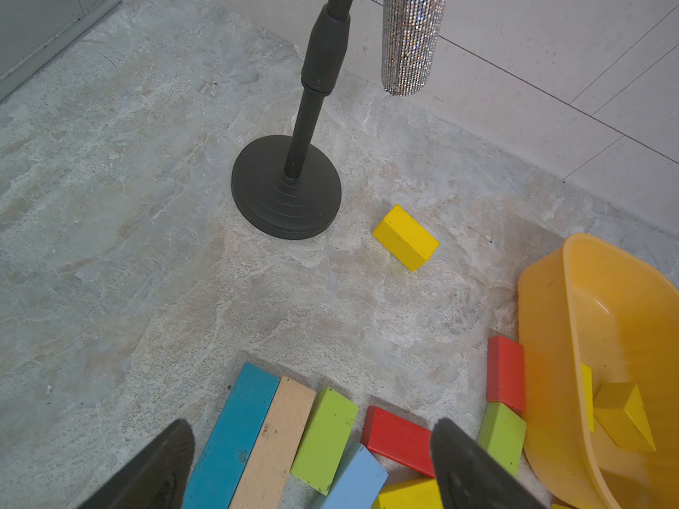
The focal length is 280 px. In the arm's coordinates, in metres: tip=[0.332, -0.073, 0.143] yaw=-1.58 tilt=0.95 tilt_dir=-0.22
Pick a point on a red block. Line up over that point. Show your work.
Red block: pixel (397, 439)
Going straight down, the gripper lands at: (267, 420)
Offset right in the image ≈ 0.098 m
Offset up in the image ≈ -0.012 m
Image right, in the arm's axes = (cos(yaw), sin(yaw)) = (cos(-1.58), sin(-1.58)) = (-0.009, -1.000)
Image up, in the arm's axes = (-sin(yaw), cos(yaw)) = (1.000, -0.009)
Move = offset right · image right + offset up · image up = 0.098 · (-0.009, -1.000) + (-0.012) · (1.000, -0.009) = (-0.013, -0.098) m
New position = tip + move = (0.332, -0.073) + (-0.013, -0.098) = (0.319, -0.171) m
Distance to move = √((-0.013)² + (-0.098)²) = 0.099 m
Lined up before moving (within 0.02 m)? 0.099 ≥ 0.02, so no
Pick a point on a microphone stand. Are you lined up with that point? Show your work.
Microphone stand: pixel (287, 188)
Going straight down, the gripper lands at: (267, 420)
Offset right in the image ≈ 0.004 m
Offset up in the image ≈ 0.183 m
Image right, in the arm's axes = (cos(yaw), sin(yaw)) = (cos(-1.58), sin(-1.58)) = (-0.009, -1.000)
Image up, in the arm's axes = (-sin(yaw), cos(yaw)) = (1.000, -0.009)
Move = offset right · image right + offset up · image up = 0.004 · (-0.009, -1.000) + 0.183 · (1.000, -0.009) = (0.183, -0.006) m
New position = tip + move = (0.332, -0.073) + (0.183, -0.006) = (0.515, -0.079) m
Distance to move = √(0.183² + (-0.006)²) = 0.183 m
Lined up (within 0.02 m)? 0.183 ≥ 0.02, so no
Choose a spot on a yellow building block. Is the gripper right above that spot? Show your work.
Yellow building block: pixel (402, 236)
Going straight down, the gripper lands at: (267, 420)
Offset right in the image ≈ 0.117 m
Offset up in the image ≈ 0.147 m
Image right, in the arm's axes = (cos(yaw), sin(yaw)) = (cos(-1.58), sin(-1.58)) = (-0.009, -1.000)
Image up, in the arm's axes = (-sin(yaw), cos(yaw)) = (1.000, -0.009)
Move = offset right · image right + offset up · image up = 0.117 · (-0.009, -1.000) + 0.147 · (1.000, -0.009) = (0.146, -0.118) m
New position = tip + move = (0.332, -0.073) + (0.146, -0.118) = (0.478, -0.191) m
Distance to move = √(0.146² + (-0.118)²) = 0.188 m
Lined up (within 0.02 m)? 0.188 ≥ 0.02, so no
